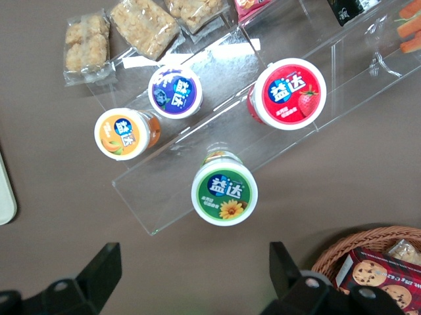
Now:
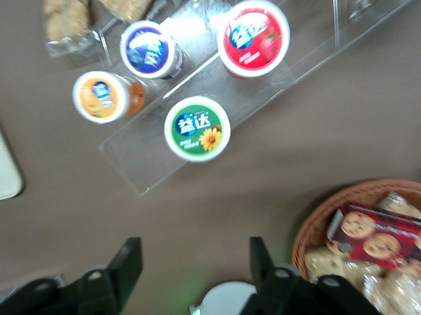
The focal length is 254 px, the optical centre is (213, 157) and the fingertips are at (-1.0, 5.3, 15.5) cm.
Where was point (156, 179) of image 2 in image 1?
[167, 220]
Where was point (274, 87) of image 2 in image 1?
[297, 134]
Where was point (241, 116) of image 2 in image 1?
[261, 160]
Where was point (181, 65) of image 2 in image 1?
[201, 104]
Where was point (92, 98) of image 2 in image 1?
[113, 134]
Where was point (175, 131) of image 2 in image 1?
[204, 185]
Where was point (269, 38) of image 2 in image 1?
[307, 94]
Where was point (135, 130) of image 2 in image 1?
[151, 168]
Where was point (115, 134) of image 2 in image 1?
[130, 170]
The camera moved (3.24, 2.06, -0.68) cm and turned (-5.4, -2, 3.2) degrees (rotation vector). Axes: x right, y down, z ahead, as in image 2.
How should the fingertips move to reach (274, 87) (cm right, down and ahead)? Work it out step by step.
Match in image 1: (297, 134)
Lens distortion: small
Corrected for the turn = (297, 134) rotated by (5.4, 2, -3.2) degrees = (306, 104)
Shift in x = 306 - 274 = 32 px
Pixels from centre = 306 - 213 = 93 px
Depth = (focal length * move right - pixels from centre * move ahead) / shift = (254 * 3.24 - 93 * (-0.68)) / 32 = (822.96 - (-63.24)) / 32 = 886.2 / 32 = 27.7 cm
Right of the camera = (x - centre x) * depth / focal length = (274 - 213) * 27.7 / 254 = 6.7 cm
Down from the camera = (y - centre y) * depth / focal length = (87 - 157) * 27.7 / 254 = -7.6 cm
From the fingertips = (right, down, depth) - fingertips = (6.7, -7.6, 27.7) - (-1.0, 5.3, 15.5) = (7.7, -12.9, 12.2) cm
Would closing now pinch that exact spot? no
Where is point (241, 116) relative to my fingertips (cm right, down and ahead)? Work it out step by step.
Match in image 1: (261, 160)
Lens distortion: small
Corrected for the turn = (261, 160) rotated by (5.4, 2, -3.2) degrees = (270, 133)
Shift in x = 270 - 241 = 29 px
Pixels from centre = 270 - 213 = 57 px
Depth = (focal length * move right - pixels from centre * move ahead) / shift = (254 * 3.24 - 57 * (-0.68)) / 29 = (822.96 - (-38.76)) / 29 = 861.72 / 29 = 29.7 cm
Right of the camera = (x - centre x) * depth / focal length = (241 - 213) * 29.7 / 254 = 3.3 cm
Down from the camera = (y - centre y) * depth / focal length = (116 - 157) * 29.7 / 254 = -4.8 cm
From the fingertips = (right, down, depth) - fingertips = (3.3, -4.8, 29.7) - (-1.0, 5.3, 15.5) = (4.3, -10.1, 14.2) cm
Would closing now pinch that exact spot? no
